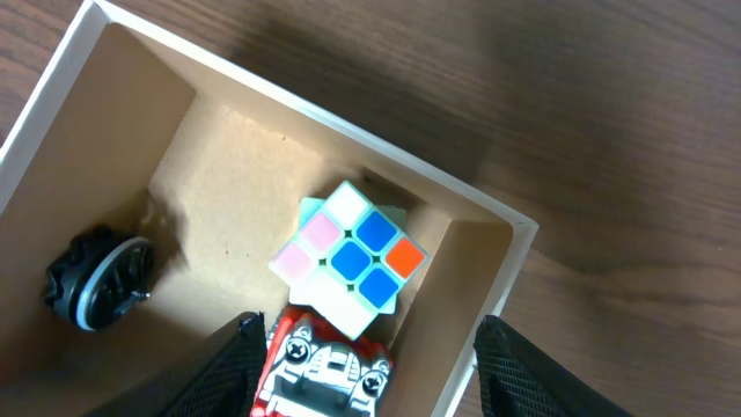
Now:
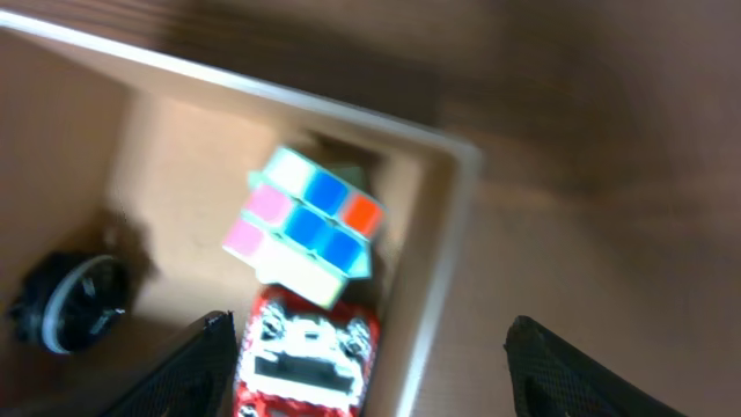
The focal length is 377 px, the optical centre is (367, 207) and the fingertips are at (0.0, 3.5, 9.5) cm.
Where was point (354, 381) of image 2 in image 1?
[367, 414]
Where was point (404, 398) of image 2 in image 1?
out of view
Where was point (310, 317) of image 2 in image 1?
[336, 346]
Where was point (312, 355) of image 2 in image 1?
[330, 382]
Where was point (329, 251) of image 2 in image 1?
[365, 285]
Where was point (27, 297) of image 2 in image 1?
[72, 258]
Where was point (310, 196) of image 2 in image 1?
[360, 231]
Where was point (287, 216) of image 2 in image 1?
[334, 245]
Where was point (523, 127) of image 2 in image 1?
[552, 201]
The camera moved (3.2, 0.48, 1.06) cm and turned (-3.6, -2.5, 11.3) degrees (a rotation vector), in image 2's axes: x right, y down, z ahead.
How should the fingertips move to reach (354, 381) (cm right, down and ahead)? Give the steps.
Match in image 1: (367, 414)
Lens distortion: small
Without the rotation = (367, 414) rotated by (3.6, 2.5, -11.3) degrees = (420, 379)
Disparity in x = 420 - 354 = 66 px
Pixels from centre = 420 - 367 = 53 px
Depth = (focal length * move right - pixels from centre * move ahead) / disparity = (377 * 3.2 - 53 * 1.06) / 66 = (1206.4 - 56.18) / 66 = 1150.22 / 66 = 17.4 cm
Right of the camera = (x - centre x) * depth / focal length = (354 - 367) * 17.4 / 377 = -0.6 cm
Down from the camera = (y - centre y) * depth / focal length = (381 - 207) * 17.4 / 377 = 8.0 cm
From the fingertips = (right, down, depth) - fingertips = (-0.6, 8.0, 17.4) - (0.0, 3.5, 9.5) = (-0.6, 4.5, 7.9) cm
Would the fingertips close on that exact spot? no
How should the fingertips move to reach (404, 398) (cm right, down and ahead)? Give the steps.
Match in image 1: out of view, so can't triangulate
Estimated depth ~ 15.0 cm
Right of the camera = (x - centre x) * depth / focal length = (404 - 367) * 15.0 / 377 = 1.5 cm
Down from the camera = (y - centre y) * depth / focal length = (398 - 207) * 15.0 / 377 = 7.6 cm
From the fingertips = (right, down, depth) - fingertips = (1.5, 7.6, 15.0) - (0.0, 3.5, 9.5) = (1.5, 4.1, 5.5) cm
Would the fingertips close on that exact spot? no
